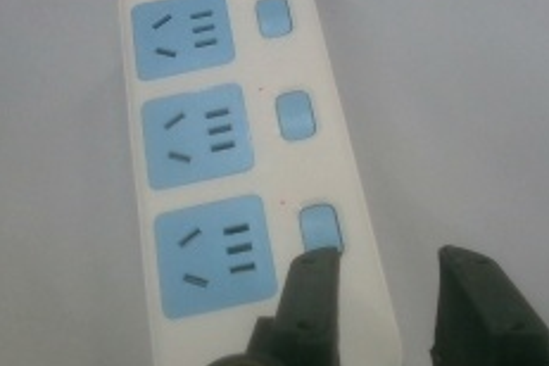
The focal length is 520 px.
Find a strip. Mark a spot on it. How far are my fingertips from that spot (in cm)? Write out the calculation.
Where the fingertips would meet: at (384, 284), depth ≈ 11.2 cm
Strip: at (234, 184), depth ≈ 16.2 cm
Ahead = object depth − fingertip depth = 16.2 − 11.2 = 5.0 cm
Right of the fingertips ≈ -4.3 cm
Down from the fingertips ≈ -2.8 cm
Straight-line distance = √(ahead² + right² + down²) = √(5.0² + (-4.3)² + (-2.8)²) = 7.2 cm
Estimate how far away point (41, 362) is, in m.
0.18
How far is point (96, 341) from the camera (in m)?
0.18
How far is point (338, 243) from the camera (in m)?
0.15
